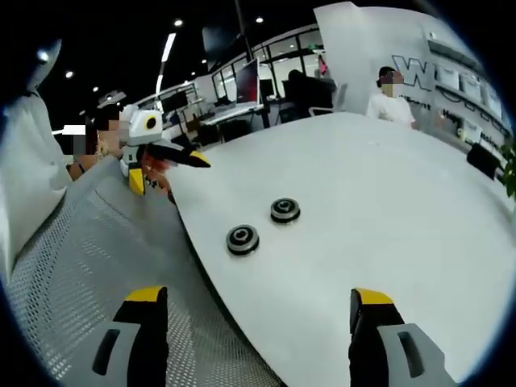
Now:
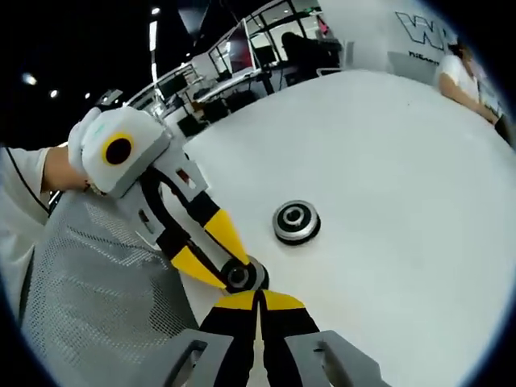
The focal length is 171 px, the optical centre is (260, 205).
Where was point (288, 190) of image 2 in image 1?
[279, 195]
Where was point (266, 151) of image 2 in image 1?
[263, 170]
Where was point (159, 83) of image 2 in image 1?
[160, 96]
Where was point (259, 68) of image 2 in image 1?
[261, 104]
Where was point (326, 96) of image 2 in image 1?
[313, 135]
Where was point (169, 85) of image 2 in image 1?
[170, 101]
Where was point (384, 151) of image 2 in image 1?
[349, 175]
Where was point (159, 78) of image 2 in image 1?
[161, 91]
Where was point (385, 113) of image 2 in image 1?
[357, 150]
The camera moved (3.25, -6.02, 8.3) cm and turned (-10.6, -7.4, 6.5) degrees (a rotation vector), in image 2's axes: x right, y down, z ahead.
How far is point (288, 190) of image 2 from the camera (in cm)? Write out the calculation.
Match in image 1: (279, 195)
Lens distortion: small
Without the rotation = (279, 195) rotated by (10.6, 7.4, -6.5) degrees = (300, 158)
Disparity in y = 158 - 190 = -32 px
Pixels from centre = 158 - 205 = -47 px
Depth = (focal length * move down - pixels from centre * move ahead) / disparity = (171 * (-6.02) - (-47) * 8.3) / (-32) = (-1029.42 - (-390.1)) / (-32) = -639.32 / (-32) = 20.0 cm
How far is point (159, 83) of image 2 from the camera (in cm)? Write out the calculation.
Match in image 1: (160, 96)
Lens distortion: too large to triangulate
Depth by eye ~ 340.9 cm
